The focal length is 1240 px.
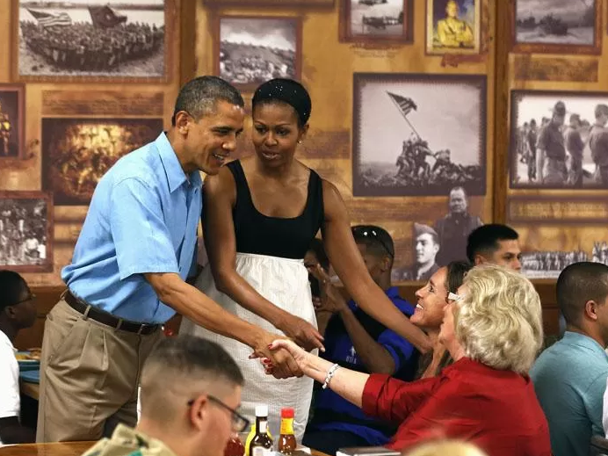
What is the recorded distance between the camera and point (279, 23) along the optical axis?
684cm

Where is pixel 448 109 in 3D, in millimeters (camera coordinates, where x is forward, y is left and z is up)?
(7154, -835, 685)

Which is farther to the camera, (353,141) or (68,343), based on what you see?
(353,141)

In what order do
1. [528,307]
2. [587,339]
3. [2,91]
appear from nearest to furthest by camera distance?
1. [528,307]
2. [587,339]
3. [2,91]

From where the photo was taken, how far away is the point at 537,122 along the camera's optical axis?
7.31 metres

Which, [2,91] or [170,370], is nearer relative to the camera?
[170,370]

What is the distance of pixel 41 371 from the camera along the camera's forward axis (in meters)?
4.09

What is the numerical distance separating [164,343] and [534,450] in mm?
1304

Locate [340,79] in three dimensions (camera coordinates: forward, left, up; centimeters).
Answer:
(698, -21, 84)

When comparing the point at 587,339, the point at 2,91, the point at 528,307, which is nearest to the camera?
the point at 528,307

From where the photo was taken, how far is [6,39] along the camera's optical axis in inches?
256

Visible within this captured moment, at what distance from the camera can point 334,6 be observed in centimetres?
694

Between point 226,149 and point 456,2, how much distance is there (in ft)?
12.0

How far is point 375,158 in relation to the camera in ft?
23.1

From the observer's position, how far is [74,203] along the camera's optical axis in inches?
260

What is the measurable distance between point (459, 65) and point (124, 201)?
382cm

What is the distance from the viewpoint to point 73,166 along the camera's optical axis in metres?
6.58

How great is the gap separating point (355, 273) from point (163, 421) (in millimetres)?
2165

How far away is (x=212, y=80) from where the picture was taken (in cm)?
387

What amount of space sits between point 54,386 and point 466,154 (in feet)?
12.4

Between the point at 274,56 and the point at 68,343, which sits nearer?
the point at 68,343

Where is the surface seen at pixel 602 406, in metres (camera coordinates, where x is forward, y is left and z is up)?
(4.04, -0.98, -0.58)

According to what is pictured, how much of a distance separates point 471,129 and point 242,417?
195 inches
